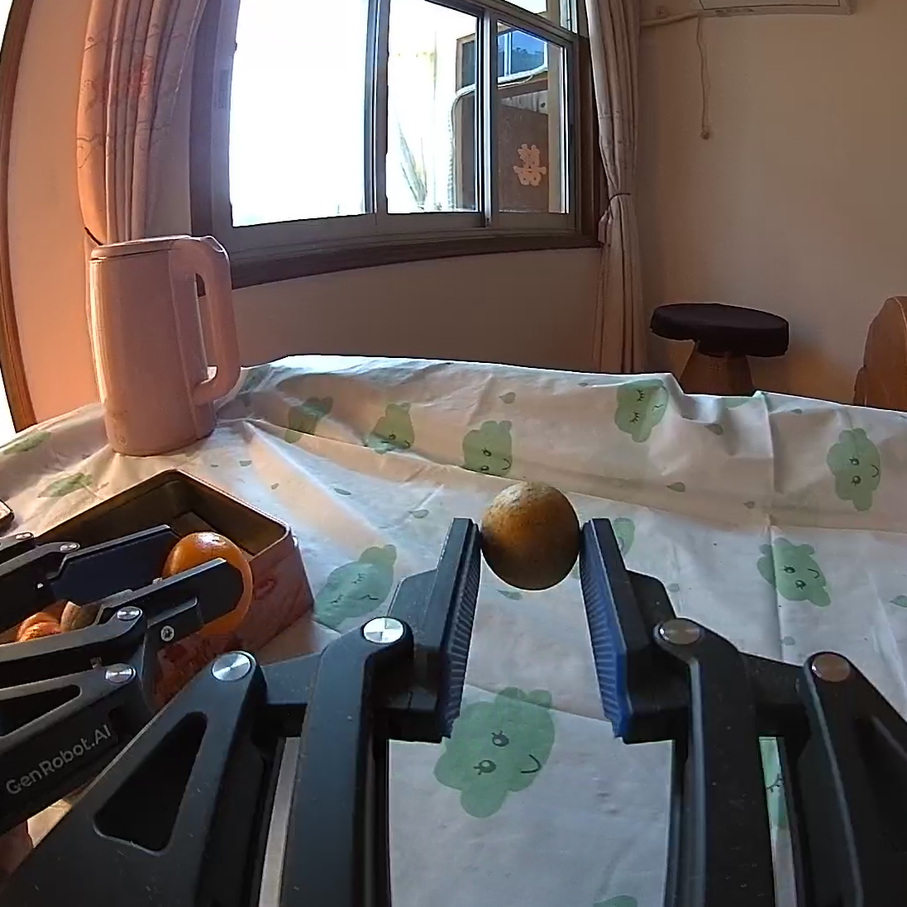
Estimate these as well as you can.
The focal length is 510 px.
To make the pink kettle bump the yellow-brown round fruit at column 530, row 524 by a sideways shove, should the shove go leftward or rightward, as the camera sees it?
rightward
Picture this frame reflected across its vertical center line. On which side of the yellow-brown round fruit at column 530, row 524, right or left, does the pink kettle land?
right
